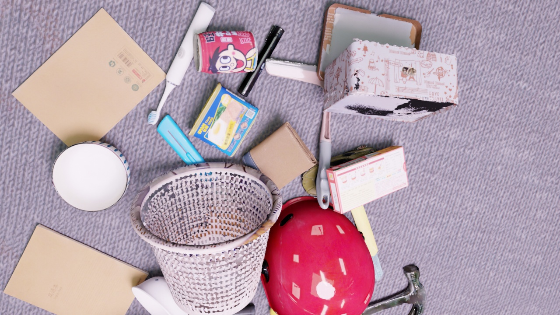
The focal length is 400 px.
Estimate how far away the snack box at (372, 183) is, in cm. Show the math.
Opposite edges: (330, 193), (406, 165)
Real span ≈ 14.1 cm
Span in pixels = √((406 - 330)² + (193 - 165)²) = 81 px
Distance = focal length · real span / span in pixels = 400 · 14.1 / 81 = 69.6 cm
